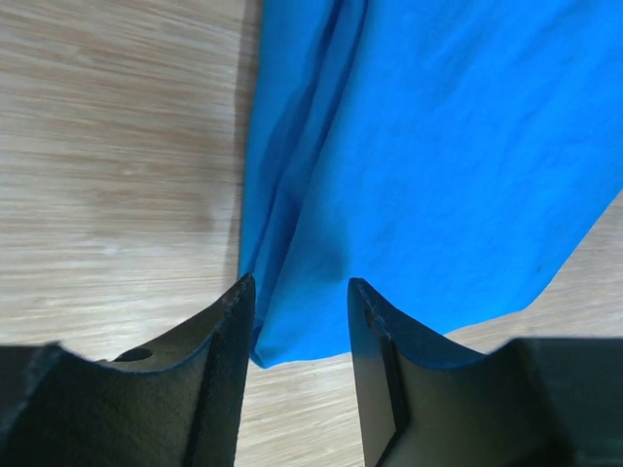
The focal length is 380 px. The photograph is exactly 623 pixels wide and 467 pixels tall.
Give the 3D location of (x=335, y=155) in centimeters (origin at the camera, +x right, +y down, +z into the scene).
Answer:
(0.9, -3.1, 14.6)

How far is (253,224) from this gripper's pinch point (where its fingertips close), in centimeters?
3.3

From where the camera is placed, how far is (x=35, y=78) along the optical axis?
10.9 centimetres

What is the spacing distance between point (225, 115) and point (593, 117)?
0.190 meters

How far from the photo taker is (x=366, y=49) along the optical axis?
0.132 m

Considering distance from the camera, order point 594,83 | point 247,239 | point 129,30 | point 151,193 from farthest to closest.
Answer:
point 594,83 → point 247,239 → point 151,193 → point 129,30

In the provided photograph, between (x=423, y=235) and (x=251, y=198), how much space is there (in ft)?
0.288

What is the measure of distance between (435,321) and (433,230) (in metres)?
0.069

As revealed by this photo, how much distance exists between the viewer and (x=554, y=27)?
0.161 metres

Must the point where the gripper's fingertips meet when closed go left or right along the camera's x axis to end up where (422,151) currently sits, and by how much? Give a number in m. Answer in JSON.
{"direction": "right", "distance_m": 0.051}

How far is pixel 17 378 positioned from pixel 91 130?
0.112 m

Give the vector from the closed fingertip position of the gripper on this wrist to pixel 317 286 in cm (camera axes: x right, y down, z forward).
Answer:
(0.6, 0.4, 1.8)

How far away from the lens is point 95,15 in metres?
0.107

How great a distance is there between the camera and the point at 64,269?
143mm

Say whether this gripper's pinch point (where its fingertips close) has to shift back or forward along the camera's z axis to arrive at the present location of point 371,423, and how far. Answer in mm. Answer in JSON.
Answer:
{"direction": "back", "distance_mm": 57}

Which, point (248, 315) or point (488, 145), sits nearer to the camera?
point (248, 315)

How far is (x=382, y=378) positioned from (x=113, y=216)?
0.370 ft

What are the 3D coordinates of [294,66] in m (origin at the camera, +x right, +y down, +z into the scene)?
(-0.006, -0.059, 0.134)

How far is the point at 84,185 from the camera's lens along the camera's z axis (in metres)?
0.130

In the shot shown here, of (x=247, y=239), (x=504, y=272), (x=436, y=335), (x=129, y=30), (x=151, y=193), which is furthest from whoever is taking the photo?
(x=504, y=272)

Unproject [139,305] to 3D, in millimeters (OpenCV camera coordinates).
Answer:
(-75, 30, 165)

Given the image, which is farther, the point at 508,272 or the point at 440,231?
the point at 508,272

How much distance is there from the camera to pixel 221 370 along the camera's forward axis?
8.2cm

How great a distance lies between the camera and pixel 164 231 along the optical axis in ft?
0.499

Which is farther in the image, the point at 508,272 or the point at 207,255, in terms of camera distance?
the point at 508,272

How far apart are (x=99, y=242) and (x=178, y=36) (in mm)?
79

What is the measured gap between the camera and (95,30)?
10.9 centimetres
